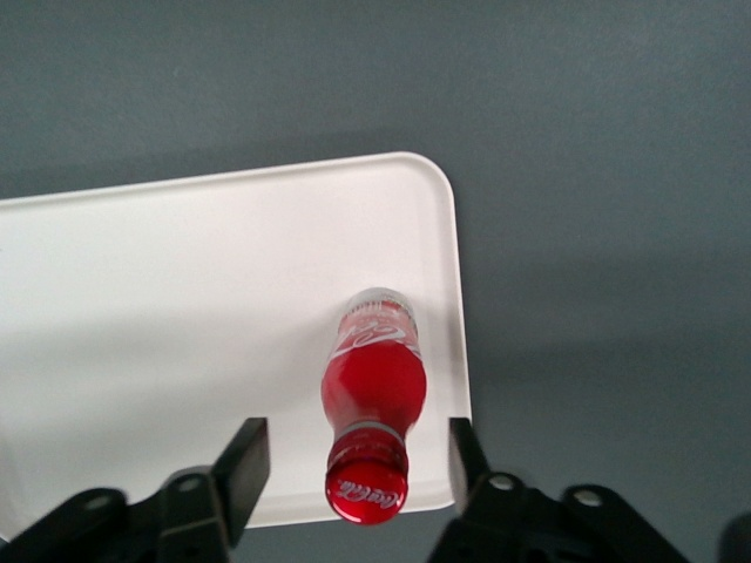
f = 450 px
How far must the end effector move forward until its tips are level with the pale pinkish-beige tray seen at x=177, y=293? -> 17 centimeters
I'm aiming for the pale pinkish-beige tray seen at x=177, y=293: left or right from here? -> left
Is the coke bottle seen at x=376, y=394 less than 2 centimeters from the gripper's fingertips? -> no
